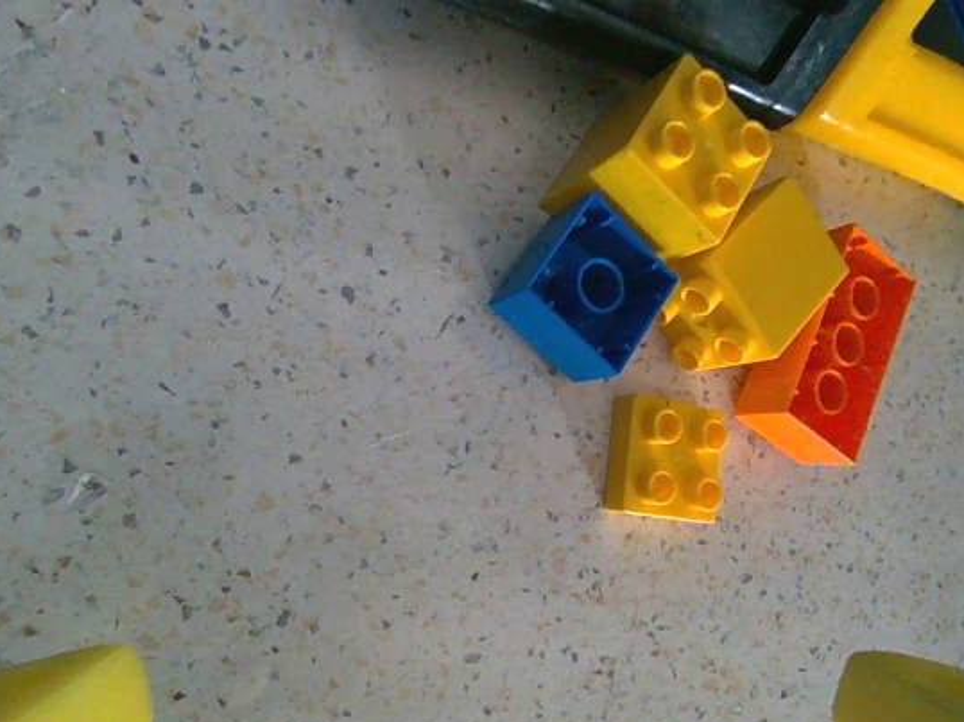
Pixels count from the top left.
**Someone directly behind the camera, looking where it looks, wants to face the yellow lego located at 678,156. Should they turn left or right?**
right

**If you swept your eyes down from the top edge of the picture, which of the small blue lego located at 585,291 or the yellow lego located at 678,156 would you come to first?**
the yellow lego

